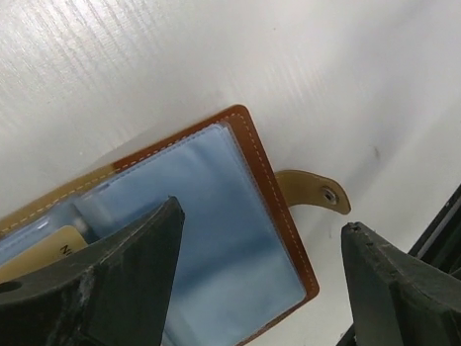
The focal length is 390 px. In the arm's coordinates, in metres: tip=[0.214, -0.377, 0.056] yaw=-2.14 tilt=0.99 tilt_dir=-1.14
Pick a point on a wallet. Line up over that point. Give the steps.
Wallet: pixel (244, 274)
Spot straight below the gripper: (238, 225)
Gap right in the image ≈ 0.005 m
Gap up in the image ≈ -0.023 m
Image right, in the arm's axes = (cos(yaw), sin(yaw)) = (cos(-2.14), sin(-2.14)) = (-0.539, -0.842)
Image up, in the arm's axes = (-sin(yaw), cos(yaw)) = (0.842, -0.539)
Move = gap right × image right + gap up × image up = 0.005 × (-0.539, -0.842) + (-0.023) × (0.842, -0.539) = (-0.022, 0.008) m
Target = tip + move = (0.214, -0.377) + (-0.022, 0.008) = (0.192, -0.369) m
Distance to move = √((-0.022)² + 0.008²) = 0.023 m
Lined up already (within 0.02 m)? 0.023 ≥ 0.02, so no
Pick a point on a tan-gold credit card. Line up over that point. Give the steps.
Tan-gold credit card: pixel (66, 241)
Spot straight below the gripper: (238, 225)
Gap right in the image ≈ -0.063 m
Gap up in the image ≈ 0.001 m
Image right, in the arm's axes = (cos(yaw), sin(yaw)) = (cos(-2.14), sin(-2.14)) = (-0.539, -0.842)
Image up, in the arm's axes = (-sin(yaw), cos(yaw)) = (0.842, -0.539)
Move = gap right × image right + gap up × image up = -0.063 × (-0.539, -0.842) + 0.001 × (0.842, -0.539) = (0.035, 0.053) m
Target = tip + move = (0.214, -0.377) + (0.035, 0.053) = (0.249, -0.324) m
Distance to move = √(0.035² + 0.053²) = 0.064 m
Lined up already (within 0.02 m)? 0.064 ≥ 0.02, so no
